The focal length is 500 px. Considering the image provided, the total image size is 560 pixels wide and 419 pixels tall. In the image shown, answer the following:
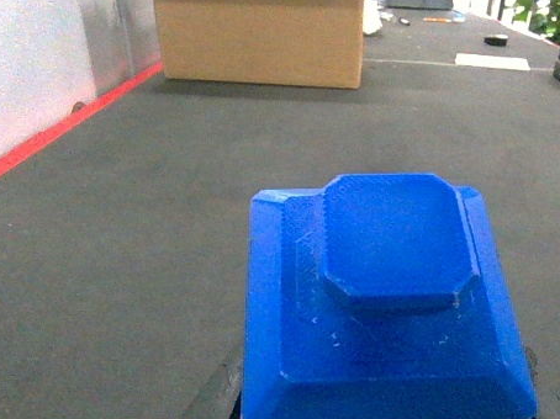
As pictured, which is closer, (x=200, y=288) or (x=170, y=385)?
(x=170, y=385)

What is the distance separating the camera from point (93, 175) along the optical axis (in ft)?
2.412

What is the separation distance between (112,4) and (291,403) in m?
1.247

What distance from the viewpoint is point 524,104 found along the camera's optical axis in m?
1.074

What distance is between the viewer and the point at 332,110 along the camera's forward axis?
1.012 m

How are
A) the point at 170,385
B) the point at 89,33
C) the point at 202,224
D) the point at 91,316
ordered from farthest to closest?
1. the point at 89,33
2. the point at 202,224
3. the point at 91,316
4. the point at 170,385

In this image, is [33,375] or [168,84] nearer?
[33,375]

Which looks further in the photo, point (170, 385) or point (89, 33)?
point (89, 33)

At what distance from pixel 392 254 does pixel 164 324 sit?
15.88 inches

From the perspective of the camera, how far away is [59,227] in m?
0.604

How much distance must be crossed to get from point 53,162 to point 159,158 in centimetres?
15.2

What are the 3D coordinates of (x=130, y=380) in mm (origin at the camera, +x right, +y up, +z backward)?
(-114, -131, -386)

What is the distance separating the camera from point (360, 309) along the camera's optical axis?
0.218ft

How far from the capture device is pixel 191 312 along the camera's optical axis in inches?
17.95

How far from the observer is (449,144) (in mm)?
836

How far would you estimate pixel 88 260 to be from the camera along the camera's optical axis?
1.763 feet

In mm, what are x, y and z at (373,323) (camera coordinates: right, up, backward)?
(13, -16, -67)

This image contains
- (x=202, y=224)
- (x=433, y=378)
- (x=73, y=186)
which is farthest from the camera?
(x=73, y=186)

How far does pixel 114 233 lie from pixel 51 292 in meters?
0.113

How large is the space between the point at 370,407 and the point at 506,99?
1.187 meters

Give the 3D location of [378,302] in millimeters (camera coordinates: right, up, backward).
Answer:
(13, -12, -65)

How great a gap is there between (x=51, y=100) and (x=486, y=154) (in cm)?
75.9

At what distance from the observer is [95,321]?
44.9 centimetres
